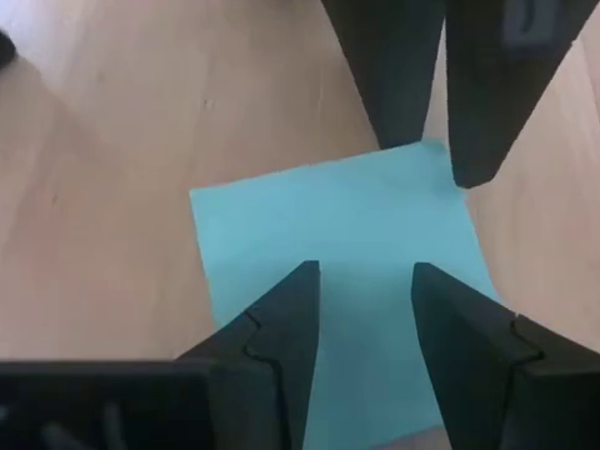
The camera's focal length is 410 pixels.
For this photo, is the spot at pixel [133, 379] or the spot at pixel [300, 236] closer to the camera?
The spot at pixel [133, 379].
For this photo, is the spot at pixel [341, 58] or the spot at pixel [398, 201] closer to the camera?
The spot at pixel [398, 201].
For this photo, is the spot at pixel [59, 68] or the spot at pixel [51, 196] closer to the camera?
The spot at pixel [51, 196].
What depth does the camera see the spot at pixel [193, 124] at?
Approximately 14.2 cm.
